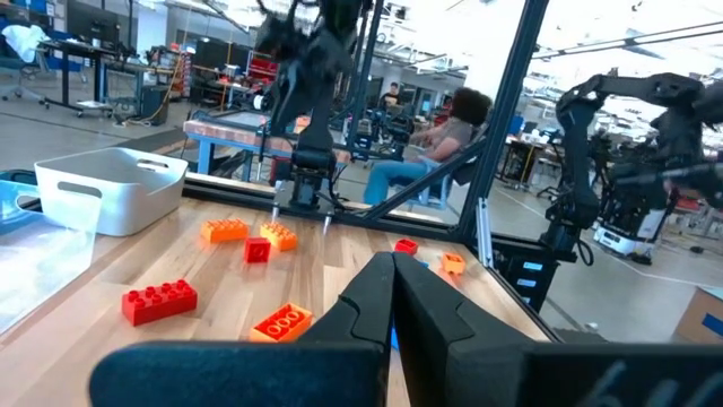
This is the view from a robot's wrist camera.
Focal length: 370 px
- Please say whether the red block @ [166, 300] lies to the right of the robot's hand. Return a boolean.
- False
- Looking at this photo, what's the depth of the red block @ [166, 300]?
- 37.9 cm.
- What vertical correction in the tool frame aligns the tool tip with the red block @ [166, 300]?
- Down by 16.6 cm.
